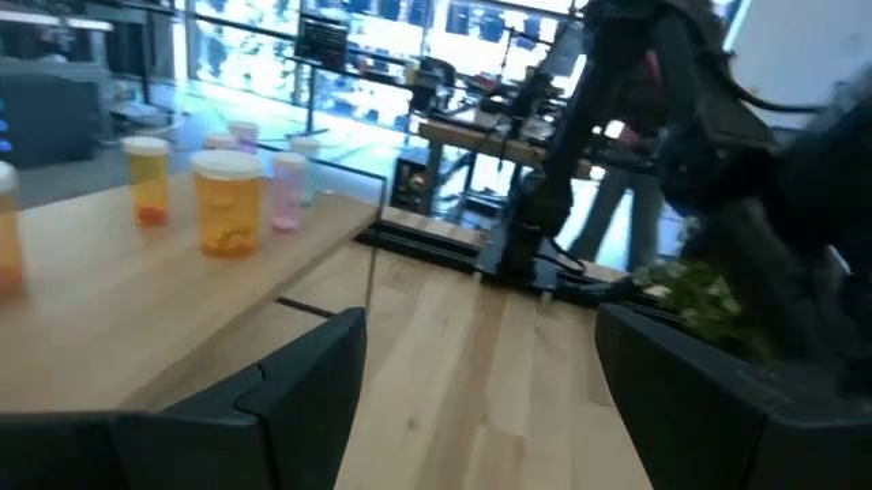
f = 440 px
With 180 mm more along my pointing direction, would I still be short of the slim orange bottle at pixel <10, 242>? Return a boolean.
false
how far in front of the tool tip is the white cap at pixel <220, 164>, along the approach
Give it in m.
0.192 m
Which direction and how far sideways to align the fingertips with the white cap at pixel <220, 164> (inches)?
6.1 in to the left
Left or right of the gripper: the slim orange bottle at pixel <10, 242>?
left
